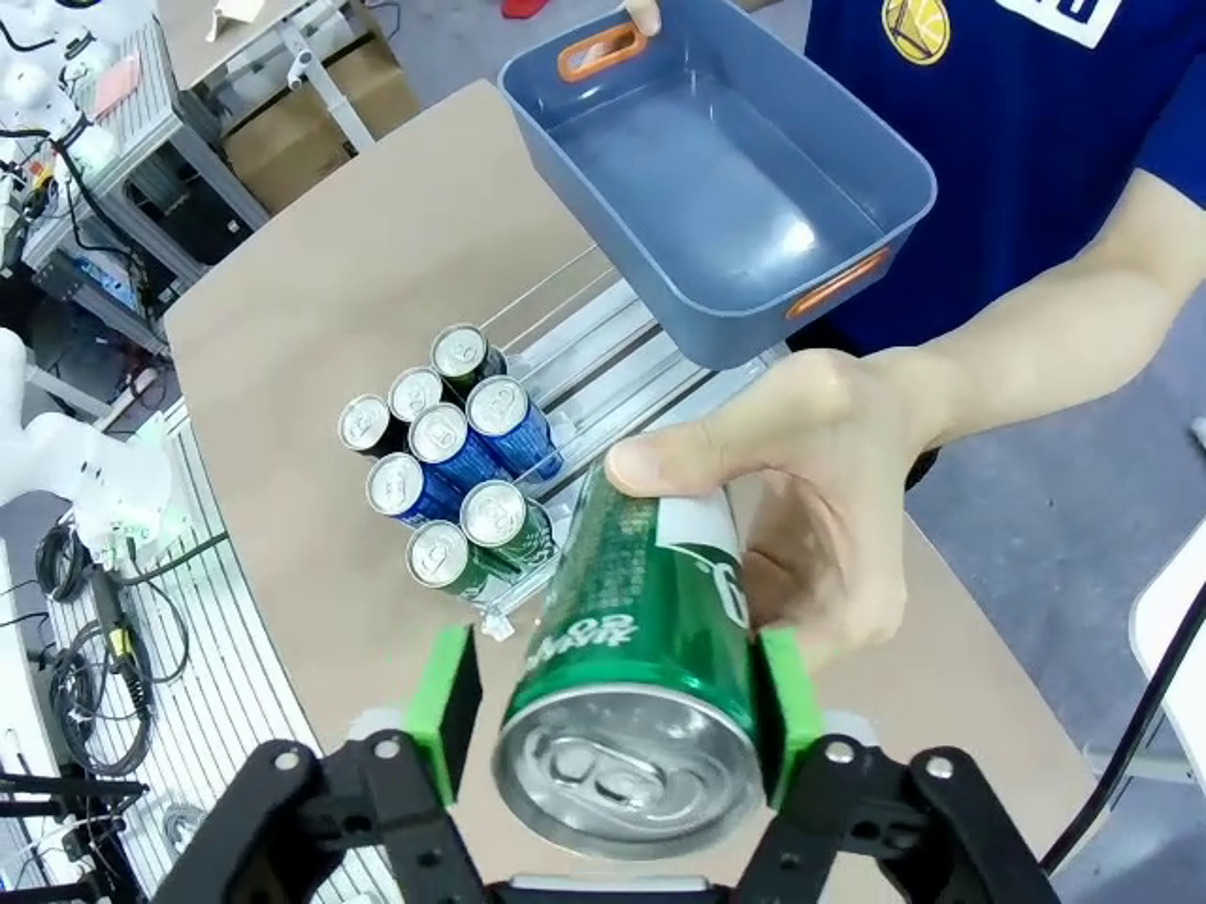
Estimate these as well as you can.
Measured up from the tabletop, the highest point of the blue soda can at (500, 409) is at 5.5 in.
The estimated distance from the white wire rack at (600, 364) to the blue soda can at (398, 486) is 10.0 in.
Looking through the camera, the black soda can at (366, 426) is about 22.4 in away.
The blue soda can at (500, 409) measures 1.9 in across.
